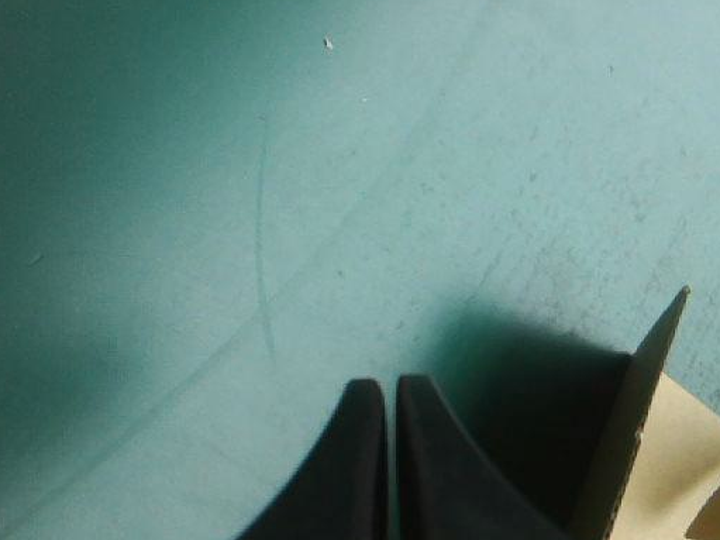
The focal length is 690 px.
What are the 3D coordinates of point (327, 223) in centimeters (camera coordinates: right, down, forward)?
(-1.3, -1.9, 28.6)

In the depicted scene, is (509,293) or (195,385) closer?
(195,385)

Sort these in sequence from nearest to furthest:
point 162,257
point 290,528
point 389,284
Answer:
point 290,528
point 162,257
point 389,284

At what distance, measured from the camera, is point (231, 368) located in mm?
264

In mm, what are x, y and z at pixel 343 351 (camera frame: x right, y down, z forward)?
(-7, 33, 285)

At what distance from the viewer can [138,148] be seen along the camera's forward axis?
0.833ft

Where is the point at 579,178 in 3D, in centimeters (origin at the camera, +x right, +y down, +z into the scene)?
(11.3, -4.7, 35.3)

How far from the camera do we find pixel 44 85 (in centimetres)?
24.1

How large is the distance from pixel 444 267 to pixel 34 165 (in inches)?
6.59

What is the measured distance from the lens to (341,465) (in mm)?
88

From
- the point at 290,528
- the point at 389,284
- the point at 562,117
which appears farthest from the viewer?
the point at 562,117

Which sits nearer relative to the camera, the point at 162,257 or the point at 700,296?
the point at 162,257

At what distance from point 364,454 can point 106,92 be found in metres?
0.203

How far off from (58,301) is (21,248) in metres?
0.021

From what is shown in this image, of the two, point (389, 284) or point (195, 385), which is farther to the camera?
point (389, 284)

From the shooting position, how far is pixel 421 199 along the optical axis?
30.8 centimetres

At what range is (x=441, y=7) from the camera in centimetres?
32.1

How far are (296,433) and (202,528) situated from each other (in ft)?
0.152

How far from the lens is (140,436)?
9.75 inches

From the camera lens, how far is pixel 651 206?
37.7 centimetres

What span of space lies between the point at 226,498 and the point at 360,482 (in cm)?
19.1

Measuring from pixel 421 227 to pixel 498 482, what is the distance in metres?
0.228

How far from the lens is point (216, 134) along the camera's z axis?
0.878 feet
